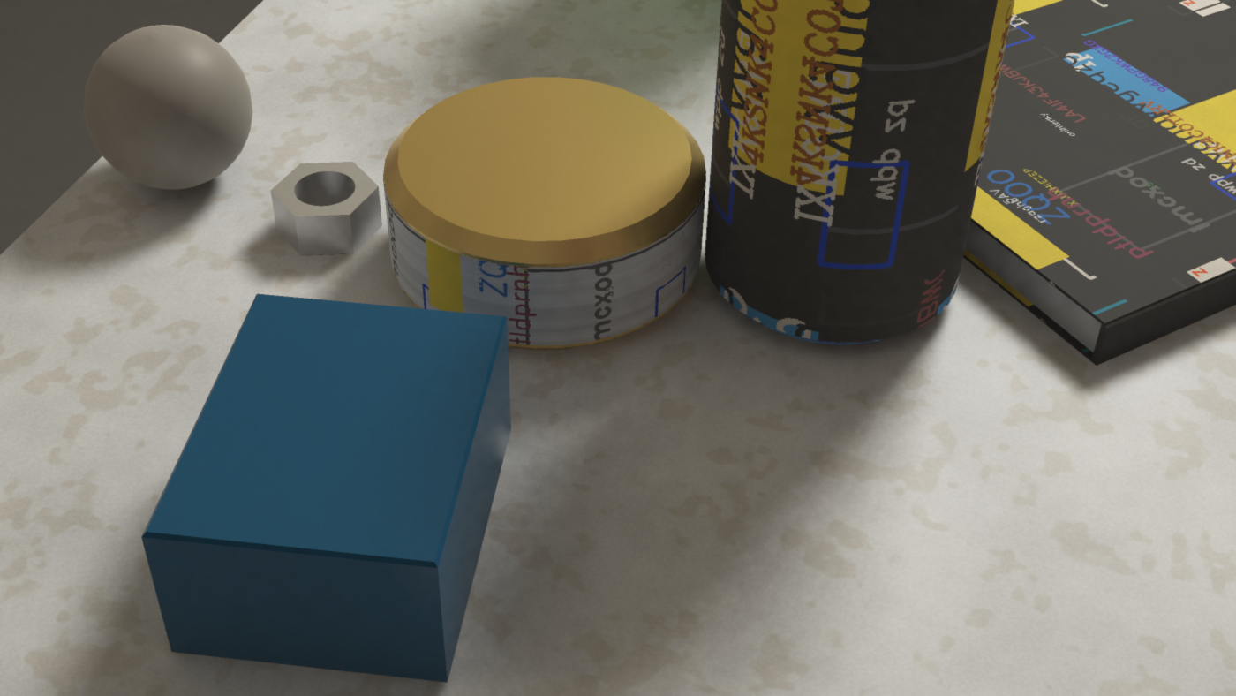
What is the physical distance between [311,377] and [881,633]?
0.443 ft

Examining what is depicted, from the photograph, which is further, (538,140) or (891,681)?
(538,140)

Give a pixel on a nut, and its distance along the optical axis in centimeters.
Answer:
(327, 208), 43.1 centimeters

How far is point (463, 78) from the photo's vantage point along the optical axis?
20.07 inches

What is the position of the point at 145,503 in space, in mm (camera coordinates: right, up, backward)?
(-109, -36, -365)

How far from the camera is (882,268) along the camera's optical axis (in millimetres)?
389

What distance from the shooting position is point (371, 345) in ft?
1.155

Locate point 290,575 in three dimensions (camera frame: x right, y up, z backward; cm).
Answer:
(-6.4, -4.5, -31.1)

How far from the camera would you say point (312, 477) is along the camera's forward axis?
321mm

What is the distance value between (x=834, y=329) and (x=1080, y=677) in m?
0.110

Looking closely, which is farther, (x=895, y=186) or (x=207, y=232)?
(x=207, y=232)

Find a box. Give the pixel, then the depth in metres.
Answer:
[335,488], 0.318 metres

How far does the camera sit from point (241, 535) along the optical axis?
0.308m

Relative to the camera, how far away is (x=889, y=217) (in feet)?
1.244

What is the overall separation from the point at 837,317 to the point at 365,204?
5.27 inches

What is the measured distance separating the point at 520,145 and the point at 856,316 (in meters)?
0.099

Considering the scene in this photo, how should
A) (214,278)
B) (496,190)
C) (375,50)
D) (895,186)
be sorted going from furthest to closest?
(375,50)
(214,278)
(496,190)
(895,186)

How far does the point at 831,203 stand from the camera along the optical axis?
1.236 ft

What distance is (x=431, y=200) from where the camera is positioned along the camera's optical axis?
39.8 centimetres
